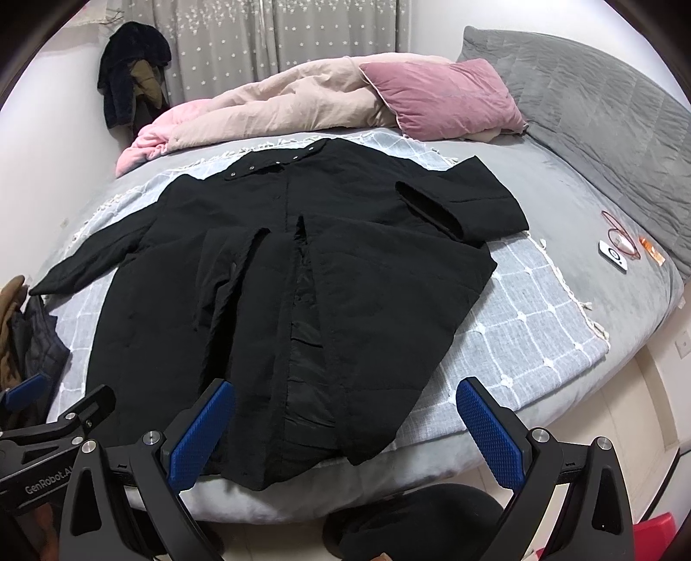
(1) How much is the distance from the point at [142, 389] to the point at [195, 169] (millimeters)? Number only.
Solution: 641
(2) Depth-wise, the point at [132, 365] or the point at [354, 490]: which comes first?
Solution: point at [354, 490]
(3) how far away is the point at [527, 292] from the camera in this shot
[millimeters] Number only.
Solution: 317
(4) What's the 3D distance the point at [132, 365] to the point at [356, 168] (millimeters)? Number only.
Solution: 508
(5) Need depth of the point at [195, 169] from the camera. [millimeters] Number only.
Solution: 601
